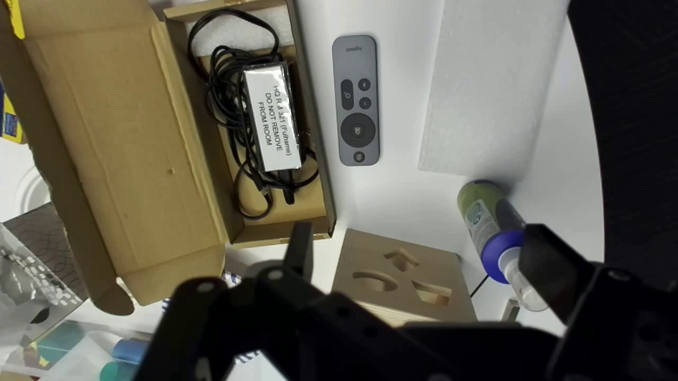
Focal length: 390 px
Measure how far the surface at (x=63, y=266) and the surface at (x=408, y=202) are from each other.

~38.2 cm.

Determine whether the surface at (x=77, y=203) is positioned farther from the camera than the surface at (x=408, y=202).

No.

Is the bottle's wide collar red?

No, the bottle's wide collar is blue.

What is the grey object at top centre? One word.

Remote

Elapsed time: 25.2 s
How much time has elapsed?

The elapsed time is 25.2 s.

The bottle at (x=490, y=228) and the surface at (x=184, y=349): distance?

~30.2 cm.

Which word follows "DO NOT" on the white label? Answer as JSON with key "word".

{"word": "REMOVE"}

